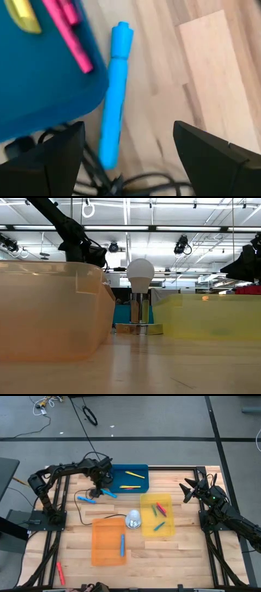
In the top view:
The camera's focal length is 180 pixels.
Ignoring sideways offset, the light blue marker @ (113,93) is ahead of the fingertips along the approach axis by 4 cm.
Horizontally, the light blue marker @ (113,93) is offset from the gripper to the left.
